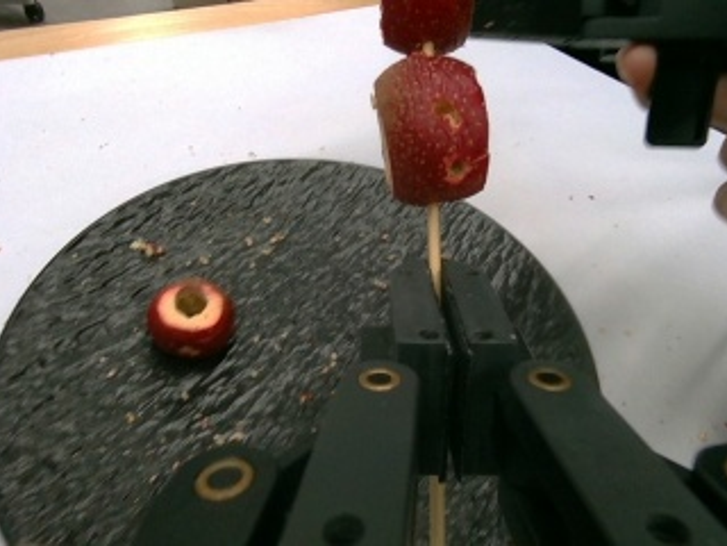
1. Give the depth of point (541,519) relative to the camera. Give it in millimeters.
~62 mm
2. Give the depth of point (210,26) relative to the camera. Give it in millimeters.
~407 mm
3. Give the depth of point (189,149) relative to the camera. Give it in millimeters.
~285 mm
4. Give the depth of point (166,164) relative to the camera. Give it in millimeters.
~271 mm
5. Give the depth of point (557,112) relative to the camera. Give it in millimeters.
~380 mm
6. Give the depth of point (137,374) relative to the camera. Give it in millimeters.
~171 mm
